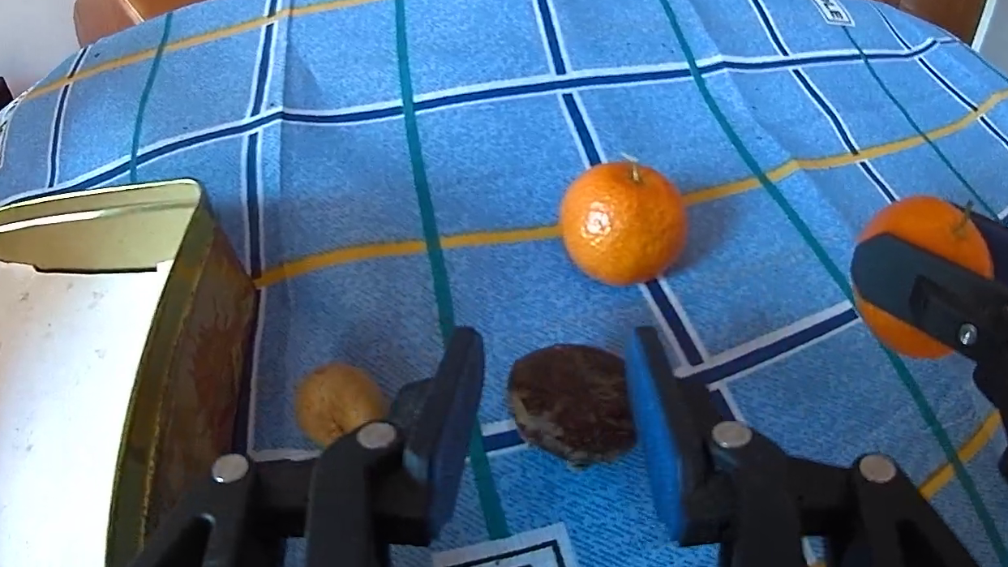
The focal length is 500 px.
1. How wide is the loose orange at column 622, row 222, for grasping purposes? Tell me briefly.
Somewhere near 0.046 metres.
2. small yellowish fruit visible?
Yes.
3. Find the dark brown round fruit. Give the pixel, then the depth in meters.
column 572, row 413, 0.116 metres
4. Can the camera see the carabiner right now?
No.
